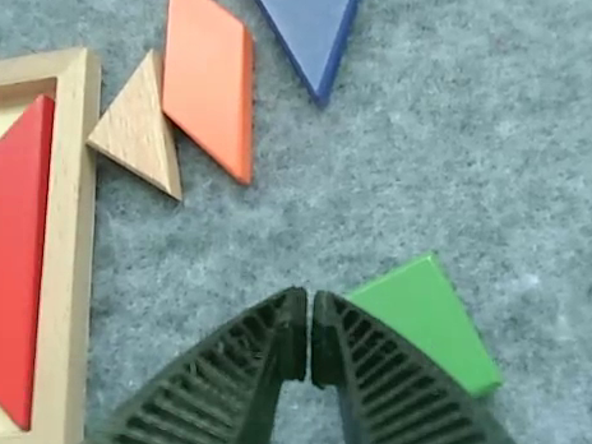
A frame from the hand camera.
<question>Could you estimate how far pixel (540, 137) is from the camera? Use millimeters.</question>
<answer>From the lens, pixel (540, 137) is about 151 mm away.</answer>
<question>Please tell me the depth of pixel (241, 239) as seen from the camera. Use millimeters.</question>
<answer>The scene depth at pixel (241, 239) is 163 mm.</answer>
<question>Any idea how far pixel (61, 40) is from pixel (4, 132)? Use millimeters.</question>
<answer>The distance of pixel (61, 40) from pixel (4, 132) is about 36 mm.</answer>
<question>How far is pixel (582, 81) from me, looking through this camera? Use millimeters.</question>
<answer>Pixel (582, 81) sits 152 mm from the camera.</answer>
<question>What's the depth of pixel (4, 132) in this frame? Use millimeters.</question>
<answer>Along the camera's viewing axis, pixel (4, 132) is 189 mm out.</answer>
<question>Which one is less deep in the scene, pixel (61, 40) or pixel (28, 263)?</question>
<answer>Comparing pixel (61, 40) with pixel (28, 263), the nearer to the camera is pixel (28, 263).</answer>
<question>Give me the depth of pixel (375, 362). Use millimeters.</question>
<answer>From the lens, pixel (375, 362) is about 104 mm away.</answer>
